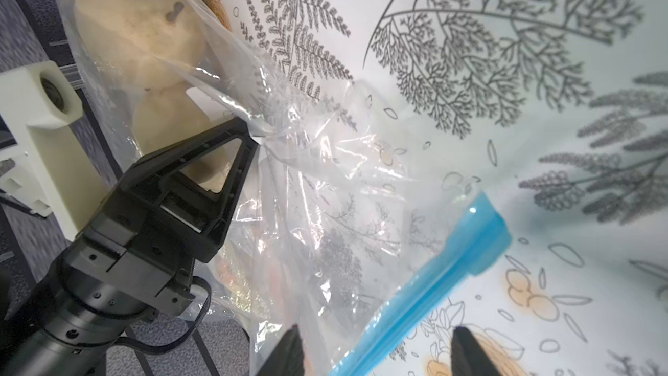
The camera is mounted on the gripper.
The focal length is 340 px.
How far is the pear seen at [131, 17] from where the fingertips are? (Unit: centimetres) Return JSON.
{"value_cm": 22}

